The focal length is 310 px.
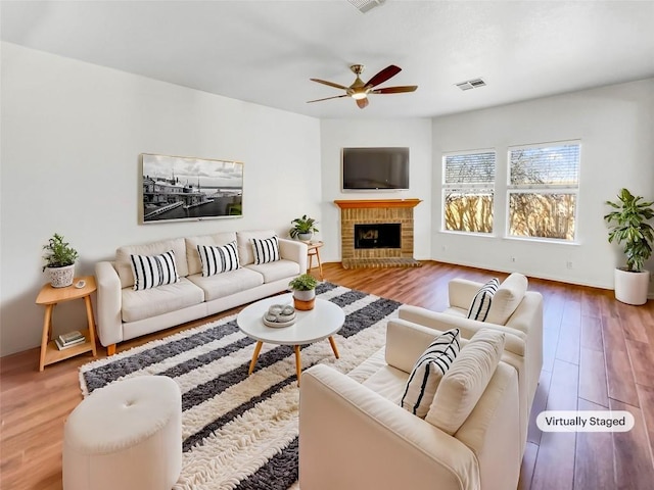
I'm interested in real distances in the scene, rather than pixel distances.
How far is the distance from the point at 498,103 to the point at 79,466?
6.07 m

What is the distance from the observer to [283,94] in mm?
4301

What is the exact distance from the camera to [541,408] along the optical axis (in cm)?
205

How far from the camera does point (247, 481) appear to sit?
1.54 meters

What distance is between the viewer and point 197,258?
3.83m

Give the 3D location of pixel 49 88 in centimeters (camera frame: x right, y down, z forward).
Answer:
(-260, -147, 291)

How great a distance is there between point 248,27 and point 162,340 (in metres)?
2.88

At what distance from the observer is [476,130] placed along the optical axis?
5402 millimetres

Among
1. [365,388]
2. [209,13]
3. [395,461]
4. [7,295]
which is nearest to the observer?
[395,461]

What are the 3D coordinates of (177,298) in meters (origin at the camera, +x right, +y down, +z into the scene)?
(-1.51, 0.54, 3.13)

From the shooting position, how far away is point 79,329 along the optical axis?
126 inches

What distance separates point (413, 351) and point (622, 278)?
3.80 m

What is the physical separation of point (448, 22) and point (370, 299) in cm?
294

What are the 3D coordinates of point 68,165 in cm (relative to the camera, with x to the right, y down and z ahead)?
(-254, -78, 306)

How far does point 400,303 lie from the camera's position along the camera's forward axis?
153 inches

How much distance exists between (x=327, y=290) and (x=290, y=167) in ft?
7.57

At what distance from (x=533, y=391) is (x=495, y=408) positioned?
1116 mm

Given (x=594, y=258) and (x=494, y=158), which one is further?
(x=494, y=158)

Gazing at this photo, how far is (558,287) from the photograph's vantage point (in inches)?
176

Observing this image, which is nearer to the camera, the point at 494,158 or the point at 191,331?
the point at 191,331

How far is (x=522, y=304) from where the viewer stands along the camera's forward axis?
2047mm

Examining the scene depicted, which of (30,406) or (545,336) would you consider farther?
(545,336)

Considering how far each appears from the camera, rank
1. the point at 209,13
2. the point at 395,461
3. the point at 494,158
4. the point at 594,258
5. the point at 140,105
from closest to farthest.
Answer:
the point at 395,461
the point at 209,13
the point at 140,105
the point at 594,258
the point at 494,158
